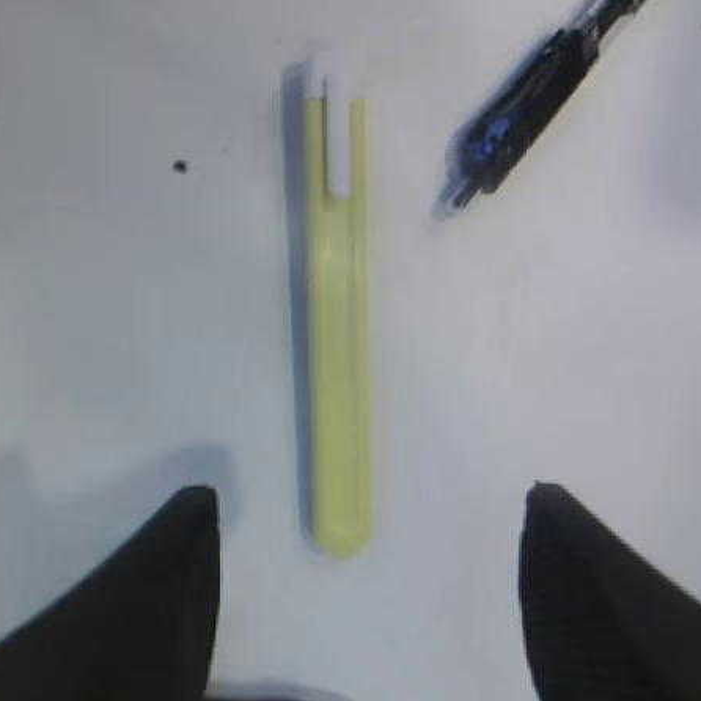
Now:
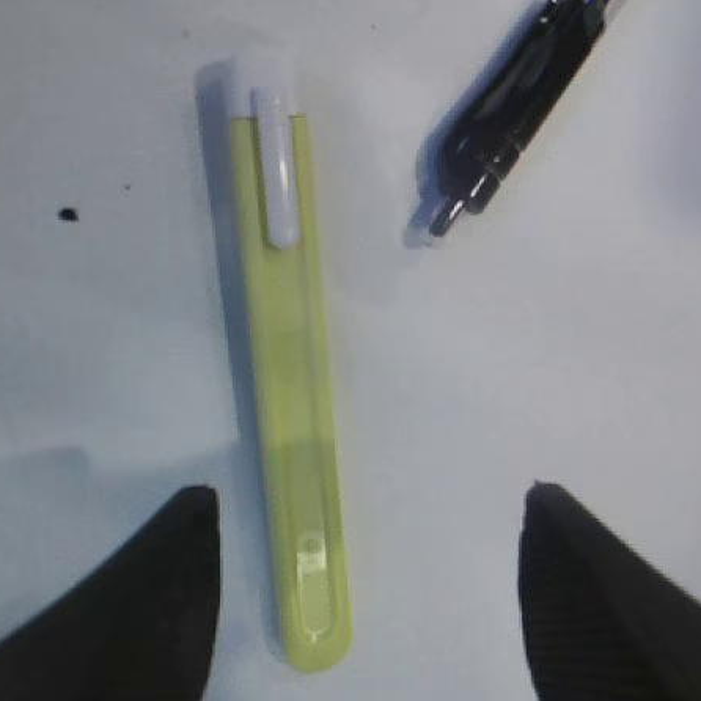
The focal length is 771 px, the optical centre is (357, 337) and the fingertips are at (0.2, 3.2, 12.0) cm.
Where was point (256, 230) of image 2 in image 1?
[319, 184]
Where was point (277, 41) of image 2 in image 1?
[344, 47]
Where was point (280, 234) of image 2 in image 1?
[337, 186]
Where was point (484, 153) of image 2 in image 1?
[500, 144]
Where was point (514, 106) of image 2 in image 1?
[524, 111]
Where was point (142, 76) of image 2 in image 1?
[243, 66]
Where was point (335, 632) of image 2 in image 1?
[358, 526]
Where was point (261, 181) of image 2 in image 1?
[326, 145]
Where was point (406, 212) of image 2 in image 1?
[435, 190]
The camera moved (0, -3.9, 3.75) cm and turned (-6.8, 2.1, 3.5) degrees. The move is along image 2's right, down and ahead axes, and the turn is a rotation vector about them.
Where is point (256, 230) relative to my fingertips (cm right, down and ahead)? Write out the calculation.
Same point in image 1: (319, 184)
Lens distortion: small
Corrected for the turn = (319, 184) rotated by (6.8, -2.1, -3.5) degrees = (276, 89)
Parallax in y = 89 − 230 = -141 px
Pixels from centre = 89 − 337 = -248 px
Depth = (focal length × move down − pixels from centre × move ahead) ÷ parallax = (771 × (-3.9) − (-248) × 3.75) ÷ (-141) = (-3006.9 − (-930)) ÷ (-141) = -2076.9 ÷ (-141) = 14.7 cm
Right of the camera = (x − centre x) × depth ÷ focal length = (256 − 357) × 14.7 ÷ 771 = -1.9 cm
Down from the camera = (y − centre y) × depth ÷ focal length = (230 − 337) × 14.7 ÷ 771 = -2.0 cm
From the fingertips = (right, down, depth) − fingertips = (-1.9, -2.0, 14.7) − (0.2, 3.2, 12.0) = (-2.1, -5.2, 2.7) cm
Is that point where the fingertips would close? no
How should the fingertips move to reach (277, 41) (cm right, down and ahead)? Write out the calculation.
Same point in image 1: (344, 47)
Lens distortion: small
Corrected for the turn = (344, 47) rotated by (6.8, -2.1, -3.5) degrees = (293, -61)
Parallax in y = -61 − 41 = -102 px
Pixels from centre = -61 − 337 = -398 px
Depth = (focal length × move down − pixels from centre × move ahead) ÷ parallax = (771 × (-3.9) − (-398) × 3.75) ÷ (-102) = (-3006.9 − (-1492.5)) ÷ (-102) = -1514.4 ÷ (-102) = 14.8 cm
Right of the camera = (x − centre x) × depth ÷ focal length = (277 − 357) × 14.8 ÷ 771 = -1.5 cm
Down from the camera = (y − centre y) × depth ÷ focal length = (41 − 337) × 14.8 ÷ 771 = -5.7 cm
From the fingertips = (right, down, depth) − fingertips = (-1.5, -5.7, 14.8) − (0.2, 3.2, 12.0) = (-1.7, -8.9, 2.8) cm
Is that point where the fingertips would close? no
